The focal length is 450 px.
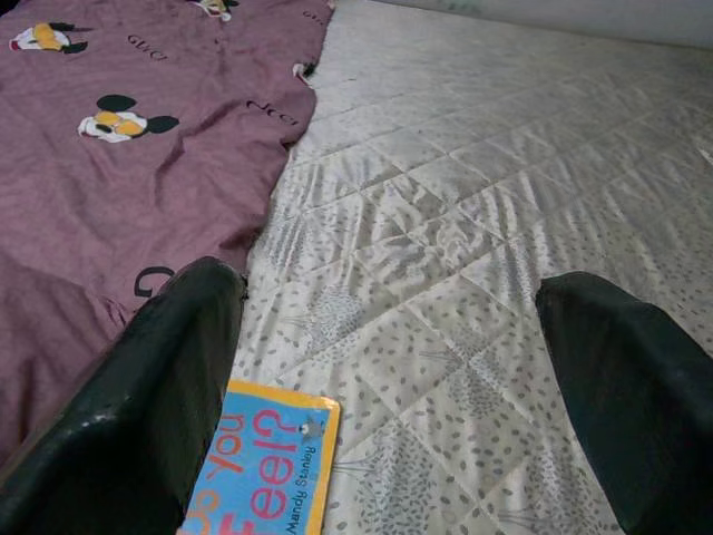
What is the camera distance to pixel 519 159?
763 millimetres

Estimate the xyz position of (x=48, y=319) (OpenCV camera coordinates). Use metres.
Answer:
(-0.256, 0.045, 0.371)

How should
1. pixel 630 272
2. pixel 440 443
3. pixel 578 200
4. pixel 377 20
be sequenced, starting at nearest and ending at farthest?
1. pixel 440 443
2. pixel 630 272
3. pixel 578 200
4. pixel 377 20

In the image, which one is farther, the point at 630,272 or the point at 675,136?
the point at 675,136

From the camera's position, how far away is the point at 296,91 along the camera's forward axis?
0.797m

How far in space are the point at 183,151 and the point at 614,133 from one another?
795 millimetres

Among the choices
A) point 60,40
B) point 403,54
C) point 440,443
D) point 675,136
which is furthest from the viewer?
point 403,54

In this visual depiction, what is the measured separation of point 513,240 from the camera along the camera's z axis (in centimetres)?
61.6

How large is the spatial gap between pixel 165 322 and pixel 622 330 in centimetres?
7.2

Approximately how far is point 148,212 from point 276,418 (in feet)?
1.005

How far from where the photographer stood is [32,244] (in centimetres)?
49.2

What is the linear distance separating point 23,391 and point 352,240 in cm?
37.0

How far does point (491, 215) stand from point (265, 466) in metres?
0.454

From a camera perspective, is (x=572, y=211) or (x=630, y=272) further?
(x=572, y=211)

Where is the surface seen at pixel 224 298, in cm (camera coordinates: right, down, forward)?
(-2.5, 0.6, 8.5)

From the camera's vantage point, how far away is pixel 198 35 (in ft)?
2.960

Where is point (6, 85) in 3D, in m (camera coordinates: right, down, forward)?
(-0.567, -0.291, 0.723)

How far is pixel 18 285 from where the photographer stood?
36.7cm

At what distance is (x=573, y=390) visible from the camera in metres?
0.089

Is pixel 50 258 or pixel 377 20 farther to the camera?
pixel 377 20

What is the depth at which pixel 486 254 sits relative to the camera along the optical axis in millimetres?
591

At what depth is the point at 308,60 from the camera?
0.902 m

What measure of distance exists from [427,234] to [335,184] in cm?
15.7
